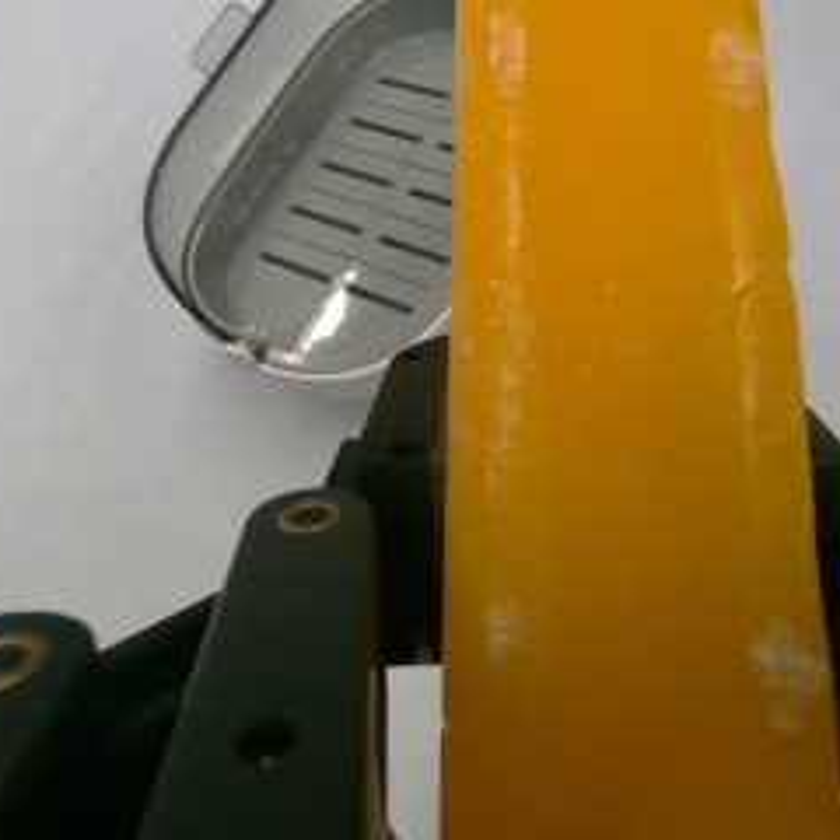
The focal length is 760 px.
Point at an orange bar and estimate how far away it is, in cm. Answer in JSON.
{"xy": [642, 722], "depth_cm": 6.7}
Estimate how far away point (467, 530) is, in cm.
7.1
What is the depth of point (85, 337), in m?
0.23
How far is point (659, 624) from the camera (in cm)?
6.9
